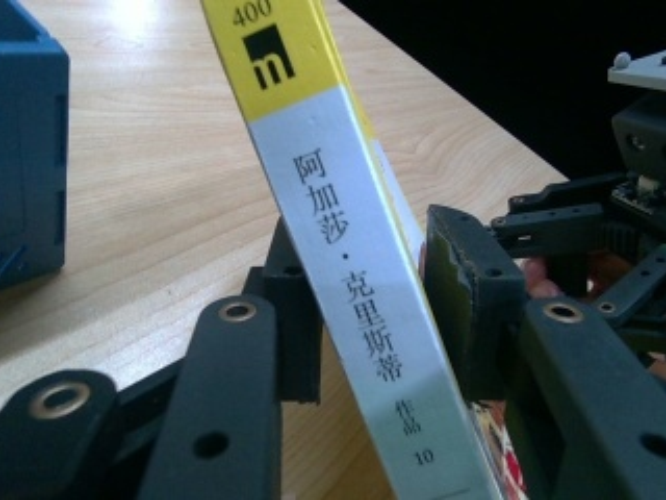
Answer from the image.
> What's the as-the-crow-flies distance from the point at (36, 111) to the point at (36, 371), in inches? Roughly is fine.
3 in.
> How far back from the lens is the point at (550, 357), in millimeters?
63 mm.
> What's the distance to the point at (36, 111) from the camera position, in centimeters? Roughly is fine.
12 cm.
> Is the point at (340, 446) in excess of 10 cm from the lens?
Yes.
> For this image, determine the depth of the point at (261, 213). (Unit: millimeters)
241 mm.
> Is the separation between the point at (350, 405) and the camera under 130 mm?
No.
